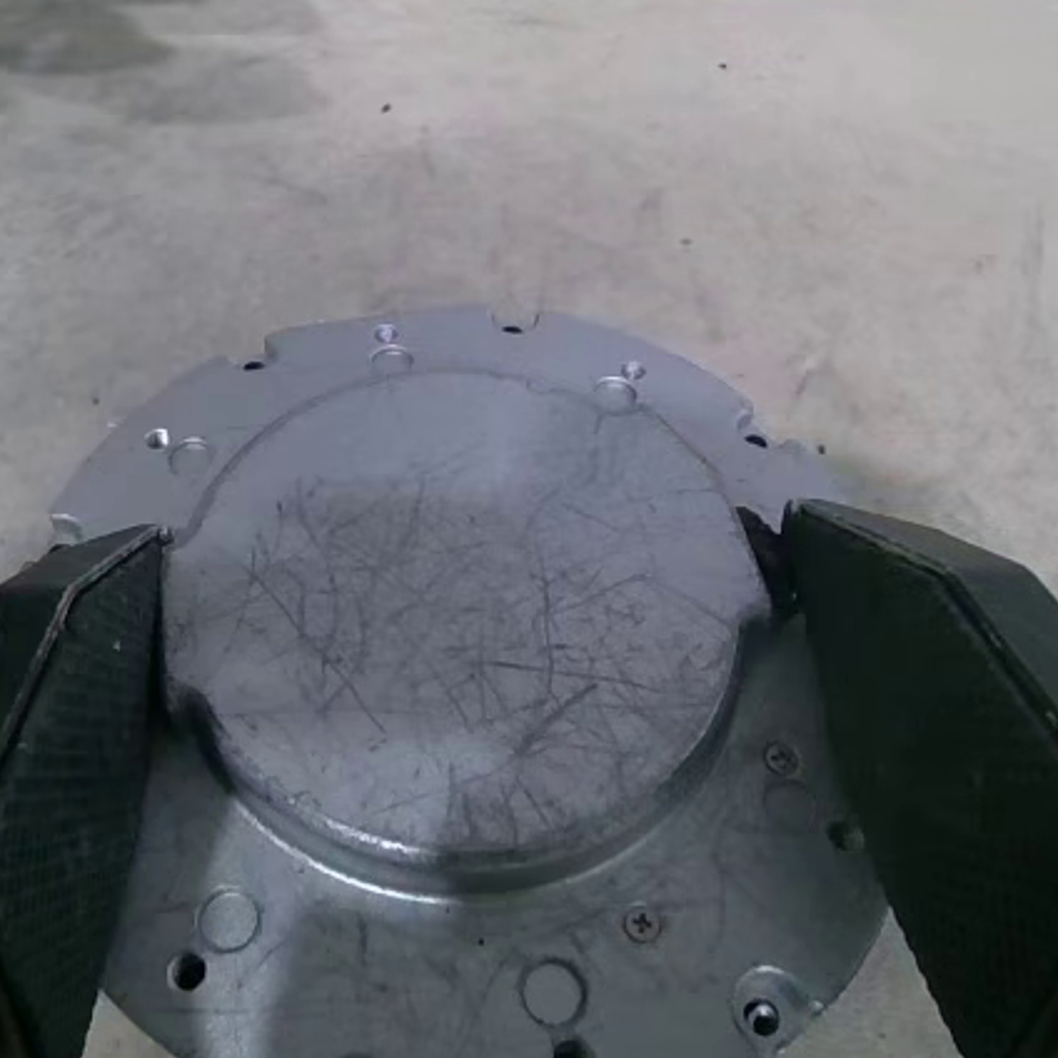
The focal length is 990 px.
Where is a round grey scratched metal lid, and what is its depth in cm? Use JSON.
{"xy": [497, 809], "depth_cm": 8.1}
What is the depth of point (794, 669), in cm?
9.5
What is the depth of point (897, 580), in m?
0.080
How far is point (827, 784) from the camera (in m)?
0.088
